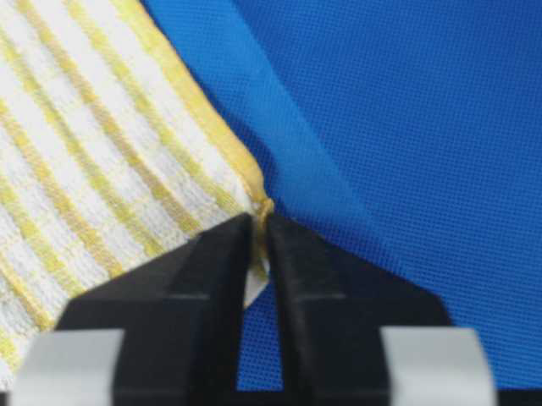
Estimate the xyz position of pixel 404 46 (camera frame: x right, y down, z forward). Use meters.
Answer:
(0.046, -0.055, 0.185)

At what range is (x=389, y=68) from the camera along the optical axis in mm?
184

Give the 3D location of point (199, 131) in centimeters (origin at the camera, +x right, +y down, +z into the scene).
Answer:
(-2.2, -2.5, 17.6)

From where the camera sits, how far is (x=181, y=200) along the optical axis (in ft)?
0.570

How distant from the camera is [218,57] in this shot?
0.181m

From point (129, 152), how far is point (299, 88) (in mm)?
60

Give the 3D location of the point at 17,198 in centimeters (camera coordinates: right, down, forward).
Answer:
(-7.8, -0.4, 17.1)

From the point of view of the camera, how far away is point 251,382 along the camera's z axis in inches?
6.64

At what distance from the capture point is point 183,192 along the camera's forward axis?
0.174m

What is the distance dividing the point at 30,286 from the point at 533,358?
15.5 centimetres

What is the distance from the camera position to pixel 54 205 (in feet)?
0.562

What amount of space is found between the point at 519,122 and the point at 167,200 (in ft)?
0.383

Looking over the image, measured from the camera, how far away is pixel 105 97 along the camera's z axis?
0.179 metres

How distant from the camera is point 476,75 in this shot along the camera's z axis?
18.2 centimetres

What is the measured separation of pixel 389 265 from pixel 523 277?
0.138 ft

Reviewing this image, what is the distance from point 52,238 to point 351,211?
0.307ft

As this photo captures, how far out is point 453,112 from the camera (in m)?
0.181
